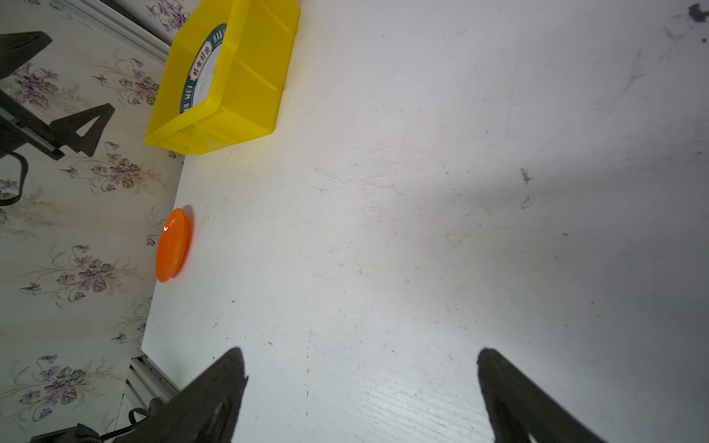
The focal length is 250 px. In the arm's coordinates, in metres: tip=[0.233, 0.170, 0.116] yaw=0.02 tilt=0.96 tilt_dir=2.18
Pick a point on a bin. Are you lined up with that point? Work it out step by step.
Bin: at (246, 100)
Going straight down, the gripper lands at: (451, 331)
Offset right in the picture ≈ -0.237 m
Offset up in the picture ≈ 0.270 m
Picture right, in the arm's axes = (cos(yaw), sin(yaw)) = (cos(0.02), sin(0.02)) = (1.000, 0.020)
Picture up, in the arm's axes = (-sin(yaw), cos(yaw)) = (-0.020, 1.000)
Move = offset right × picture right + offset up × picture up = -0.237 × (1.000, 0.020) + 0.270 × (-0.020, 1.000) = (-0.242, 0.265) m
Goal = tip + move = (0.233, 0.170) + (-0.242, 0.265) = (-0.009, 0.435) m
Distance to move = √((-0.242)² + 0.265²) = 0.359 m
Lined up (within 0.02 m)? 0.359 ≥ 0.02, so no
